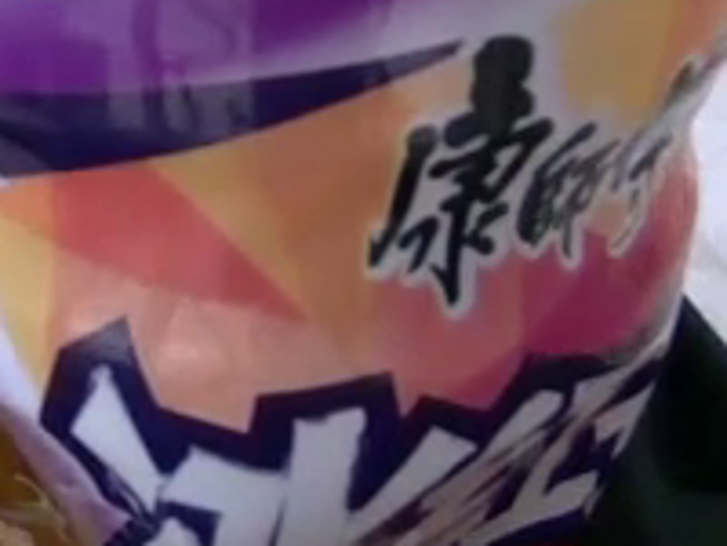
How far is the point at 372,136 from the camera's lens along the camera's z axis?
61 mm

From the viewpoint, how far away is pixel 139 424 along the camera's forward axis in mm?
70

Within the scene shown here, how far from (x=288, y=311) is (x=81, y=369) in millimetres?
13

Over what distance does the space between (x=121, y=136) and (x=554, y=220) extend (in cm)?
2.5

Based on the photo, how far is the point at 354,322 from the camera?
6.7 cm

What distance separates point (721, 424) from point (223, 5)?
5.5 centimetres

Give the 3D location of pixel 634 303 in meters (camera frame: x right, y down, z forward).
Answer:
(0.016, 0.002, 0.078)

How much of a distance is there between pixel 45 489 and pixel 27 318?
0.014m

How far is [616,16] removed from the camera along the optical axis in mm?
63

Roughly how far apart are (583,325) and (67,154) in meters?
0.033

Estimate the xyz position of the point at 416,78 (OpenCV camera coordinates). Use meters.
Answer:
(0.002, -0.010, 0.060)

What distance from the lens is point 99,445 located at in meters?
0.071

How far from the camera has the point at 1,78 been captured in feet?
0.193

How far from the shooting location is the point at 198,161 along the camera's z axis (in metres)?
0.060

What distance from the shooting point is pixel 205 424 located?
0.228 feet

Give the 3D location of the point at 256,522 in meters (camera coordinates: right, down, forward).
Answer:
(-0.007, 0.015, 0.074)

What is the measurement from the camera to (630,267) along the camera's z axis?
0.250 feet
